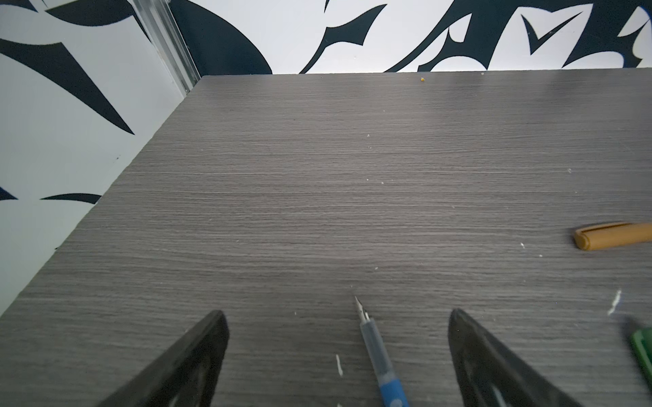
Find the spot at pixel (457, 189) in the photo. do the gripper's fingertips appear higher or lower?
lower
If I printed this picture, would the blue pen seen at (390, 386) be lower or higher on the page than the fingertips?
lower
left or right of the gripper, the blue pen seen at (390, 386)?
right
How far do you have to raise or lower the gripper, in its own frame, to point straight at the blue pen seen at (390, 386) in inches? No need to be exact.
down by 2
